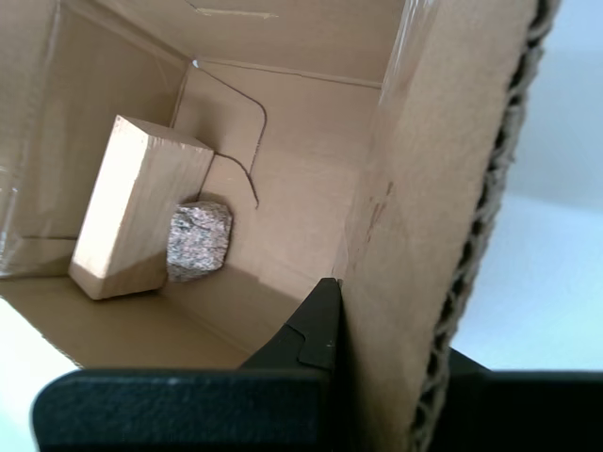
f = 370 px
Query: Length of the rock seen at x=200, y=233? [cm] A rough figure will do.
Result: 6 cm.
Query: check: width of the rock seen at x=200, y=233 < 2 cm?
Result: No.
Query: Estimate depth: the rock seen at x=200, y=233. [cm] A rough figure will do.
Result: 26 cm.
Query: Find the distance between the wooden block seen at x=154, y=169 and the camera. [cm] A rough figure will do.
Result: 24 cm.
